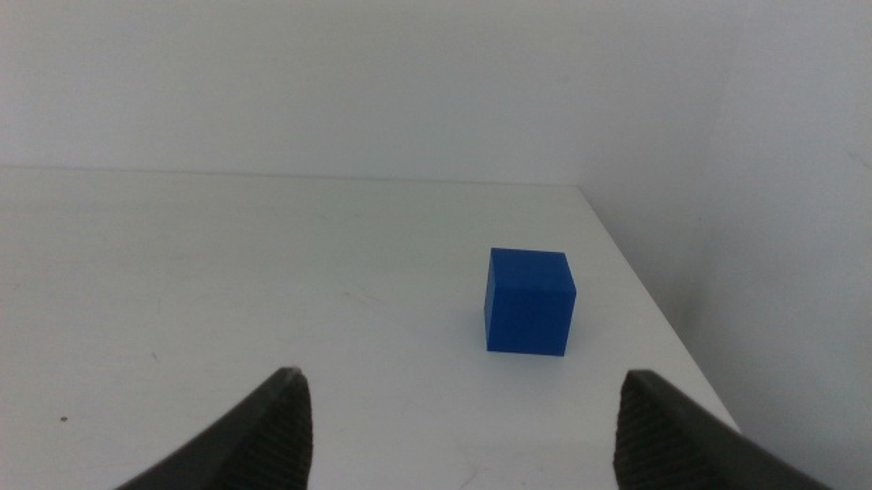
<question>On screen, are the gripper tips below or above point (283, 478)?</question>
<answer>above</answer>
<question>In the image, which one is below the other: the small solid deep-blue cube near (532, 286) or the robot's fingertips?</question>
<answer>the robot's fingertips</answer>
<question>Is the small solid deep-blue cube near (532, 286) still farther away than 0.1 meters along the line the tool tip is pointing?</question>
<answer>yes</answer>
